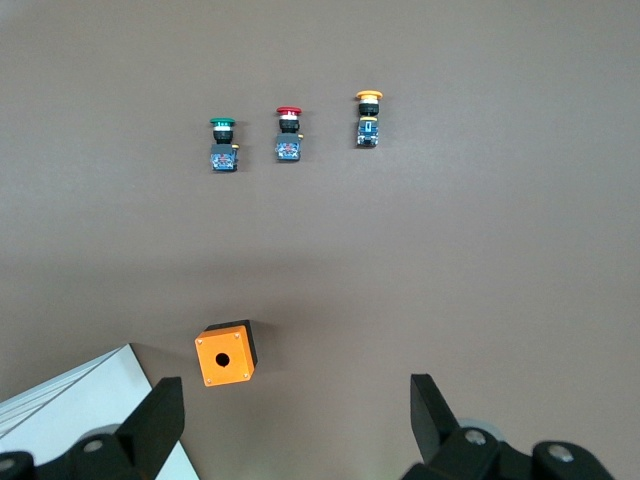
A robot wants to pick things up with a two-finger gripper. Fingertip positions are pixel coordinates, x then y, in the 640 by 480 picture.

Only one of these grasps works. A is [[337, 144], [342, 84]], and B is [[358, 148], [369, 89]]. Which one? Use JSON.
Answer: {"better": "B", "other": "misses"}

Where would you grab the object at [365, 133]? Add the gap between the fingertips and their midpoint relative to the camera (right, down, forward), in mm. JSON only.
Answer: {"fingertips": [[352, 119], [383, 121]], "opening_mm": 48, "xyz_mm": [69, -185, 588]}

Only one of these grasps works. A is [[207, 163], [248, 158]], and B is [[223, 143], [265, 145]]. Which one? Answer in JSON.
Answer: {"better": "A", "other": "finger_hits_object"}

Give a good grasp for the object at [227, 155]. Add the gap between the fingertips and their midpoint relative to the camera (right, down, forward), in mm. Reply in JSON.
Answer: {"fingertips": [[209, 146], [244, 145]], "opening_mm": 56, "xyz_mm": [-148, -149, 600]}

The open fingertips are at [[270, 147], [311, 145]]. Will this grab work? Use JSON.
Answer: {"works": true}

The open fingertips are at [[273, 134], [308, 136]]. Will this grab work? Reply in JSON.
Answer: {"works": true}

